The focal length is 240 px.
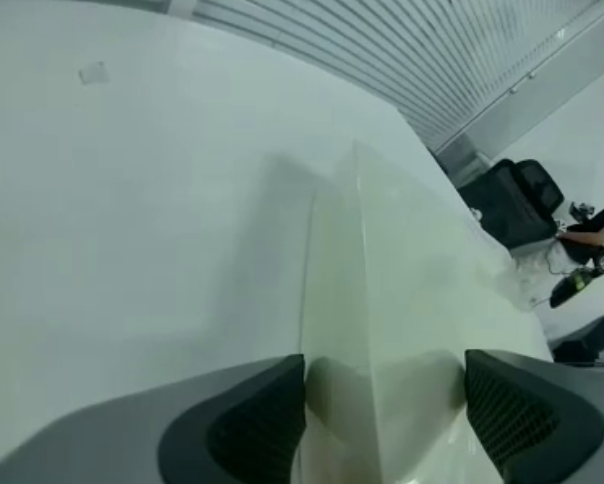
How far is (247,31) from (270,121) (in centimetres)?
24.1

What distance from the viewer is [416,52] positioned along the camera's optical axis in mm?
449

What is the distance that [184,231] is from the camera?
0.14 metres

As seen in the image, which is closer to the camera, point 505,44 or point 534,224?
point 505,44

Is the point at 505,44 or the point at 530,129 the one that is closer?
the point at 505,44

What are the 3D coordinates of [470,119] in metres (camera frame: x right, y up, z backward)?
(0.707, 0.561, -0.829)

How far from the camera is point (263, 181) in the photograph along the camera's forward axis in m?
0.19

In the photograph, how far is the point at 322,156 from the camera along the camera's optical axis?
0.24 m

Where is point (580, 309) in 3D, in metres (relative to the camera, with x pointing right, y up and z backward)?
(2.437, -0.679, -1.234)

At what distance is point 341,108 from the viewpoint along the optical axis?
33.7 cm

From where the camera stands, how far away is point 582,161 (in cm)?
101.7

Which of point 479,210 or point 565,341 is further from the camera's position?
point 565,341

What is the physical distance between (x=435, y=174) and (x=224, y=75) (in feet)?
1.26

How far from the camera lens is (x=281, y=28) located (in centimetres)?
33.7

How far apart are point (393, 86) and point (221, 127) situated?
1.837ft

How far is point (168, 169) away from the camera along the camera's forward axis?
5.97 inches

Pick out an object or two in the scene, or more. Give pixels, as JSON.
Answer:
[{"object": "seated person", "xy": [603, 231]}]

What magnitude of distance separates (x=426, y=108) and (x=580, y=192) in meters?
1.80
